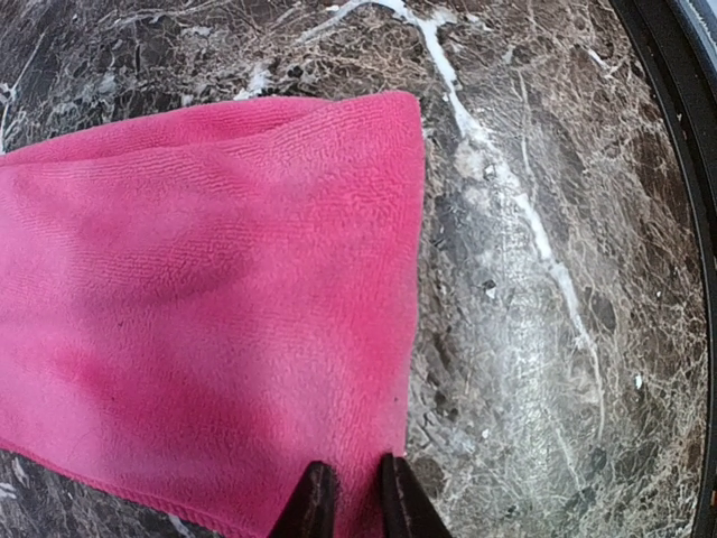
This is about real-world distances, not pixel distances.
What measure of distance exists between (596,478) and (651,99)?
0.517 ft

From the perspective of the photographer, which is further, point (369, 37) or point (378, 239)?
point (369, 37)

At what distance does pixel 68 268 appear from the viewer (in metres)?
0.115

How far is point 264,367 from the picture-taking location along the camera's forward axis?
0.351 feet

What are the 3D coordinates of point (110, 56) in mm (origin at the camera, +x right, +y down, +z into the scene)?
(-118, -105, 144)

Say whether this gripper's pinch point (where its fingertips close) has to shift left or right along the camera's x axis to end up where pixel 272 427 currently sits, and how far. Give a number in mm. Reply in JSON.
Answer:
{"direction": "left", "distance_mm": 25}

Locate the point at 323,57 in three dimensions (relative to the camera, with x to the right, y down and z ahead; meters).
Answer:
(-0.010, -0.082, 0.132)

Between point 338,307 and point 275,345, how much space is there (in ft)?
0.071

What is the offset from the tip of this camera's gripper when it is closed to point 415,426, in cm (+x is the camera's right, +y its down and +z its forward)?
(1.9, -0.3, 2.6)

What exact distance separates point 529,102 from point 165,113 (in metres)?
0.138

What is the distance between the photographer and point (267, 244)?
0.365 ft

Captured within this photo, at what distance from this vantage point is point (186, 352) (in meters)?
0.114

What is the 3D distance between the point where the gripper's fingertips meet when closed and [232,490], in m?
0.047

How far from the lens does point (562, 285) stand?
11.8cm

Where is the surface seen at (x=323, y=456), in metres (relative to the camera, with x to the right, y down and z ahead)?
(-0.007, 0.050, 0.095)

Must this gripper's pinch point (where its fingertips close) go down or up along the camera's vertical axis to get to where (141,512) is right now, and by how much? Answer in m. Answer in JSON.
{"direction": "down", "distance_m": 0.048}

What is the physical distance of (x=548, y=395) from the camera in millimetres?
115

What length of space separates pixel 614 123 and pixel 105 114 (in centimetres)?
21.7

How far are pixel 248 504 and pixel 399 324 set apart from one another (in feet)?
0.254

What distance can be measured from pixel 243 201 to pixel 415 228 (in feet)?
0.173

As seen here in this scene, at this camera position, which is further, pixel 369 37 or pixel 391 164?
pixel 369 37

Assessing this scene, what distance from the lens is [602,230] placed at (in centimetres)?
11.8

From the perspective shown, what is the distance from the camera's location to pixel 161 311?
116 millimetres

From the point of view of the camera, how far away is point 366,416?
97mm
